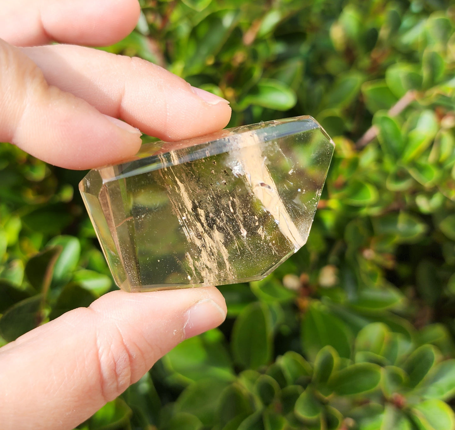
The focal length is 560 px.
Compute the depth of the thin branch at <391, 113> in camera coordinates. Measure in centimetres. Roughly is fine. 21 cm.
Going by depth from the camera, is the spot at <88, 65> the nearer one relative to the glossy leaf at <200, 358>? Yes.
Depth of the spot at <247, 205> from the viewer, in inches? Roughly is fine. 6 in.
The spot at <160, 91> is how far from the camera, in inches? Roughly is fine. 7 in.
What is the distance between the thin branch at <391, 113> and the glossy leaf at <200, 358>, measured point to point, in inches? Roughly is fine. 5 in.
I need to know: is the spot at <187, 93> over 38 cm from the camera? No.
